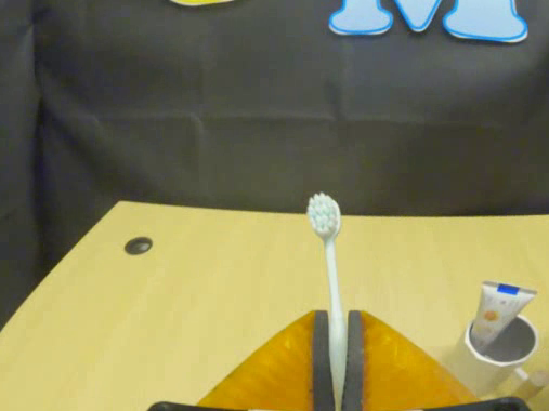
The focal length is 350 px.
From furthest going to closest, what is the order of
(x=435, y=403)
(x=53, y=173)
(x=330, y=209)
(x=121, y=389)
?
(x=53, y=173) > (x=121, y=389) > (x=330, y=209) > (x=435, y=403)

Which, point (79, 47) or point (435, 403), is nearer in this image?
point (435, 403)

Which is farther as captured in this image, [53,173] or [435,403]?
[53,173]

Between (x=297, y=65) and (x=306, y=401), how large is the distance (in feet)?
2.192

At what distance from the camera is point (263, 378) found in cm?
9.5

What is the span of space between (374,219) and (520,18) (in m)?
0.562

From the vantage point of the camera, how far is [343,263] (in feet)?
1.813

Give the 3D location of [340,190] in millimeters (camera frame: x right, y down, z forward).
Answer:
(139, -34, 721)

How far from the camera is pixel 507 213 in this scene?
64.6cm

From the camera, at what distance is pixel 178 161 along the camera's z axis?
0.786 meters

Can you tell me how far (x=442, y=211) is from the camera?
2.243ft

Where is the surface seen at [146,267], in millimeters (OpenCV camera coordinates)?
(-221, 123, 561)

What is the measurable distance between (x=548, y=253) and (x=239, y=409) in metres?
0.658

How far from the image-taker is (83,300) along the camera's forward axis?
1.587 ft

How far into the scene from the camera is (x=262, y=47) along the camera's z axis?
0.631 metres

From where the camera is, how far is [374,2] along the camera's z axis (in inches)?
21.04

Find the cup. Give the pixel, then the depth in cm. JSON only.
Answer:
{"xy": [500, 346], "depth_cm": 29.8}

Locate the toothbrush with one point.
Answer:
(328, 262)

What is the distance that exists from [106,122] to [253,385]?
2.848ft
